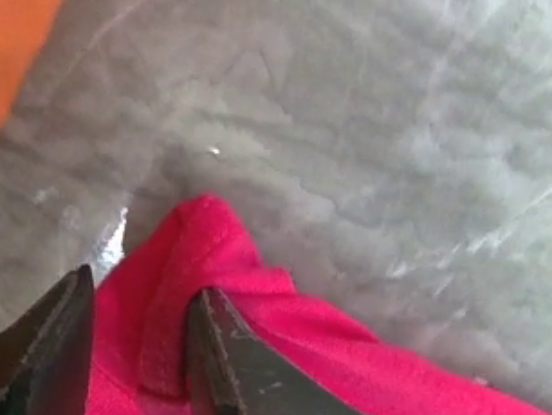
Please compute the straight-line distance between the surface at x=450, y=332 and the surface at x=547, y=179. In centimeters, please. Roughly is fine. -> Approx. 4 centimeters.
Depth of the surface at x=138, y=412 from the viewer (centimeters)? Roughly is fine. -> Approx. 16 centimeters.
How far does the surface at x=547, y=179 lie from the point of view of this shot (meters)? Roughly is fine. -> Approx. 0.16 meters.
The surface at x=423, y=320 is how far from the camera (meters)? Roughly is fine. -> Approx. 0.17 meters.
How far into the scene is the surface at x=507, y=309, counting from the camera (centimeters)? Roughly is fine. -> Approx. 17 centimeters.
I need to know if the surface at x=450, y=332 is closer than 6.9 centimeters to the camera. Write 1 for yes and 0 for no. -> 0
